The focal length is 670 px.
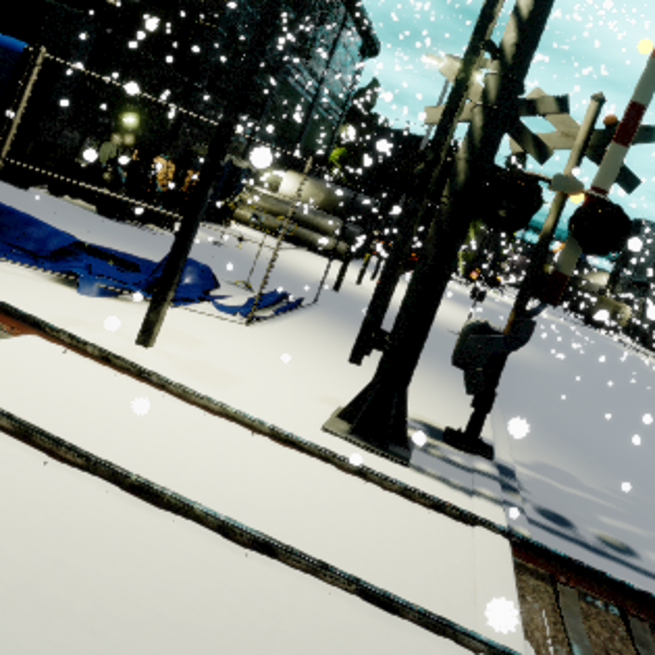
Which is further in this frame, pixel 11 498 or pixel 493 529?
pixel 493 529

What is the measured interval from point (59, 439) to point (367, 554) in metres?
2.49

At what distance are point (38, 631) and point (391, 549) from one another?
2.91 m

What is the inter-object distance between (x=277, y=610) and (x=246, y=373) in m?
4.67

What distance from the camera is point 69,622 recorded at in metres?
3.75

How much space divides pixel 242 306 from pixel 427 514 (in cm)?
675

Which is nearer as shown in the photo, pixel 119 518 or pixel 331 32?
pixel 119 518

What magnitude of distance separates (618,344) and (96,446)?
61994 millimetres

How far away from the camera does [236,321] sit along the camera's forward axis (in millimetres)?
11462

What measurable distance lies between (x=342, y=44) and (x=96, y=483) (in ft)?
135

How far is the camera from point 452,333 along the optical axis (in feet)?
68.9

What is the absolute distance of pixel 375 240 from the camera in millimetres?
47050

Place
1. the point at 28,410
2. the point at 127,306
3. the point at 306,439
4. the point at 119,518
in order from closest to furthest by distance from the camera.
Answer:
the point at 119,518, the point at 28,410, the point at 306,439, the point at 127,306

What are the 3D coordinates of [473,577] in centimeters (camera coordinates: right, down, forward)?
(121, 198, 590)

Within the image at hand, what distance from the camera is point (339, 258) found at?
110ft

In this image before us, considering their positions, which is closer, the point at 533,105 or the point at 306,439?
the point at 306,439

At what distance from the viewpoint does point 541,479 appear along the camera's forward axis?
34.0 feet

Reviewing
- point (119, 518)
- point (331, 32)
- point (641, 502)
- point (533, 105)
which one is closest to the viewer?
point (119, 518)

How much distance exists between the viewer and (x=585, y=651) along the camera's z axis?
5.75 metres

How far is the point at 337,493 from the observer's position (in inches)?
254

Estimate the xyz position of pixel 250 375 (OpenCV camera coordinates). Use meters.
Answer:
(-0.98, 0.54, 8.94)

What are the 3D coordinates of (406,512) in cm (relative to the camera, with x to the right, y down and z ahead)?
(75, 166, 665)

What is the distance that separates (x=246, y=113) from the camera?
31441 millimetres
